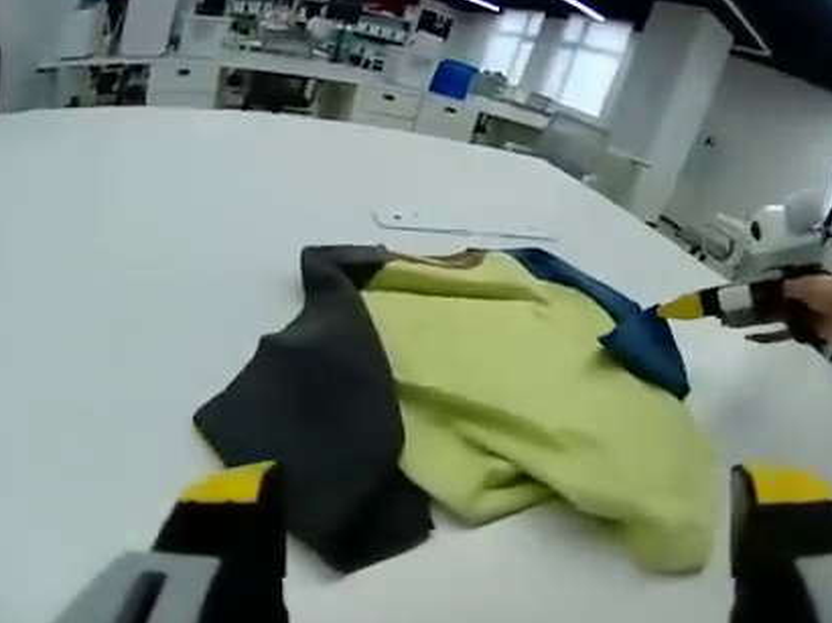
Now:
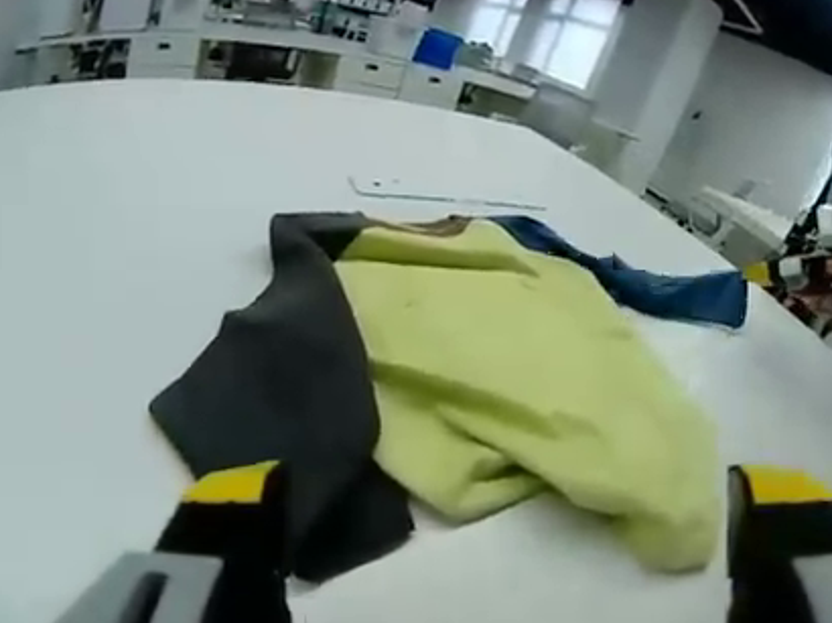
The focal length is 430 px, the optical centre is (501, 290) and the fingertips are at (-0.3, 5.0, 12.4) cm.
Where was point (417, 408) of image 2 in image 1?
[438, 424]
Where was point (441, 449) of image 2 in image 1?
[459, 460]
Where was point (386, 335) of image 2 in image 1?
[410, 359]
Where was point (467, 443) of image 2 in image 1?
[483, 455]
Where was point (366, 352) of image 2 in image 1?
[391, 373]
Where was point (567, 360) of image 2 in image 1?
[574, 382]
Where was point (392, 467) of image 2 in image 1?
[416, 475]
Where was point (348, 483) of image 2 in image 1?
[375, 488]
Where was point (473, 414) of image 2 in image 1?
[488, 430]
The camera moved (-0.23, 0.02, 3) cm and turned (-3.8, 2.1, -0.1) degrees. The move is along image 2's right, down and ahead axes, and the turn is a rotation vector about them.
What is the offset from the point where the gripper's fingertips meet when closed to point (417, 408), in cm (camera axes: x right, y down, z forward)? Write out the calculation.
In image 1: (438, 424)
Lens distortion: too large to triangulate
Estimated depth ≈ 23.9 cm
Right of the camera ≈ -4.9 cm
Down from the camera ≈ 6.9 cm
From the fingertips = (right, down, depth) - fingertips = (-4.9, 6.9, 23.9) - (-0.3, 5.0, 12.4) = (-4.6, 1.9, 11.5) cm
Would the fingertips close on that exact spot? no
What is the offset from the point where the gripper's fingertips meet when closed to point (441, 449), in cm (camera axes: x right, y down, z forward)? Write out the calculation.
In image 1: (459, 460)
Lens distortion: too large to triangulate
Estimated depth ≈ 22.2 cm
Right of the camera ≈ -3.3 cm
Down from the camera ≈ 8.7 cm
From the fingertips = (right, down, depth) - fingertips = (-3.3, 8.7, 22.2) - (-0.3, 5.0, 12.4) = (-3.0, 3.7, 9.8) cm
Would the fingertips close on that exact spot? no
